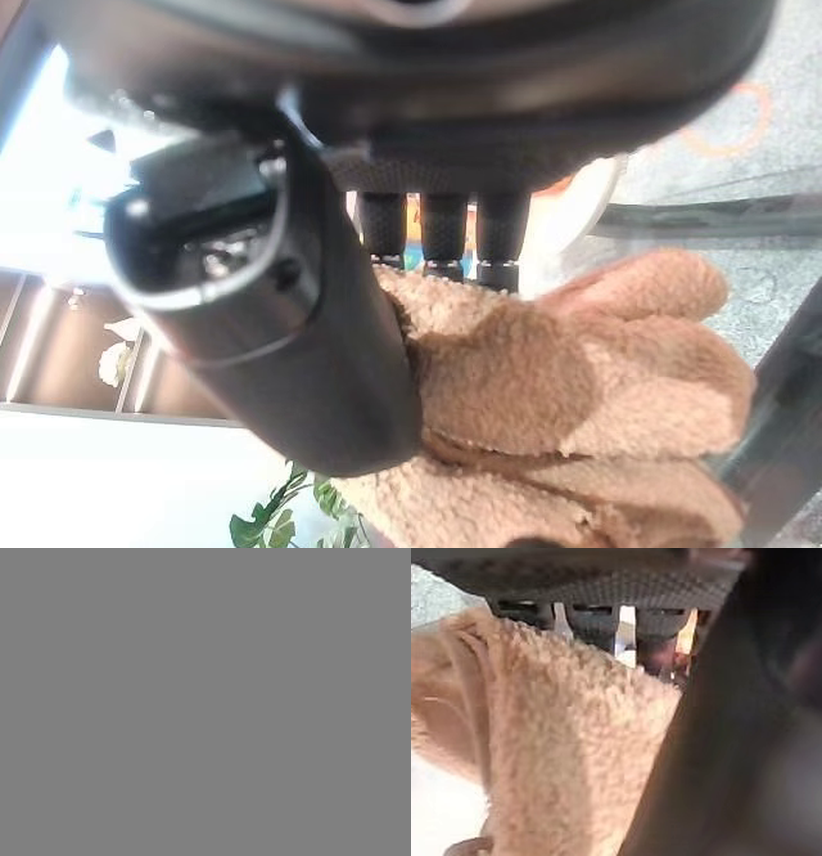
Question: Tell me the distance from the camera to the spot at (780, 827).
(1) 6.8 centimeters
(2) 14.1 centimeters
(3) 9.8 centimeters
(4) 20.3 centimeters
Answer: 1

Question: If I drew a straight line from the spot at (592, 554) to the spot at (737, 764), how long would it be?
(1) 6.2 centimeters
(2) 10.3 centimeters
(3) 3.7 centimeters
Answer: 3

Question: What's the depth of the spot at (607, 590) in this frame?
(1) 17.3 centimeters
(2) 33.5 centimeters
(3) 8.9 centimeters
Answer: 3

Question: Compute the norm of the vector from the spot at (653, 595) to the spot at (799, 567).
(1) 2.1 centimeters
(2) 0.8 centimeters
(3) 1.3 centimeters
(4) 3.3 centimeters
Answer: 4

